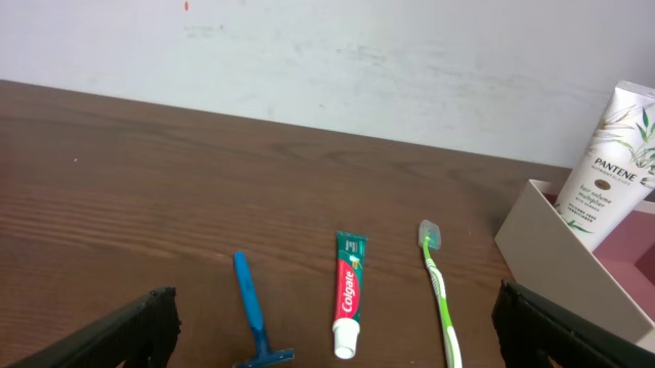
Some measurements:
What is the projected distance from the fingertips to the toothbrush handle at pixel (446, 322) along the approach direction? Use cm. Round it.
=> Roughly 13 cm.
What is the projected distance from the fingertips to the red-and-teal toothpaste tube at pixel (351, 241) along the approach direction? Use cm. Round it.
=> Roughly 22 cm.
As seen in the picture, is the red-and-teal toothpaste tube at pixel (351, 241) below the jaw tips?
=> No.
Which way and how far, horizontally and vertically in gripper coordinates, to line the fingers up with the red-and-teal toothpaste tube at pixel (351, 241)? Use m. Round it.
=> 0.02 m to the right, then 0.14 m down.
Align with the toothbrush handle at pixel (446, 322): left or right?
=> Right.
